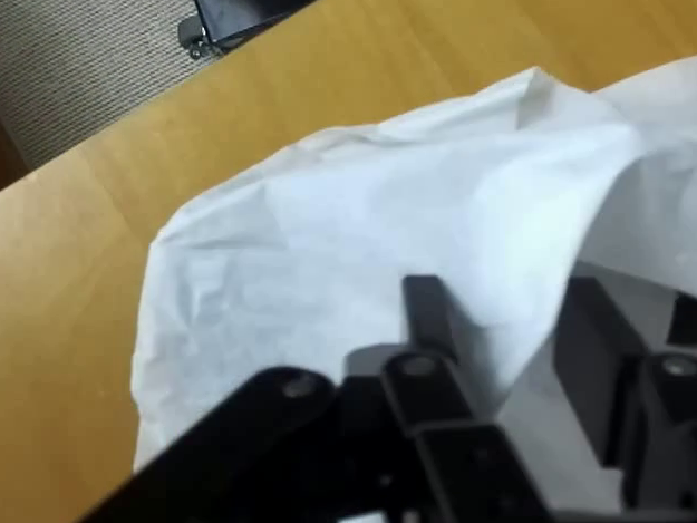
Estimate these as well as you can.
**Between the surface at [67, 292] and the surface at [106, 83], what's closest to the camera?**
the surface at [67, 292]

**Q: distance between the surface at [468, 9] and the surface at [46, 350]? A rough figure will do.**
about 152 millimetres

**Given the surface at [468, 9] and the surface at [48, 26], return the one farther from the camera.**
the surface at [48, 26]

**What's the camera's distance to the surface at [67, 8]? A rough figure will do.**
about 1013 millimetres

